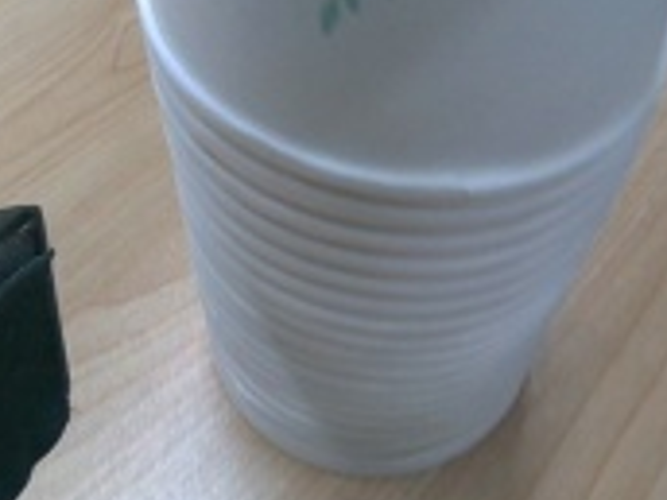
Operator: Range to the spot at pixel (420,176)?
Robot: 94 millimetres
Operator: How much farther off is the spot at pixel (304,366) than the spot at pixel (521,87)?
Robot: 54 millimetres
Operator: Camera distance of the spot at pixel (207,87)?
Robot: 100 millimetres
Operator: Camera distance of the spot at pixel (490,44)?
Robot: 82 millimetres
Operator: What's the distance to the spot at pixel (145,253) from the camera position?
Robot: 205 millimetres
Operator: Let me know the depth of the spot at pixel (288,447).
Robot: 175 millimetres
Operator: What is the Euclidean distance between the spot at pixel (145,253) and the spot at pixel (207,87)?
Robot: 111 millimetres
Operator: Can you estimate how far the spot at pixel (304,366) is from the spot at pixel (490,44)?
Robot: 73 millimetres
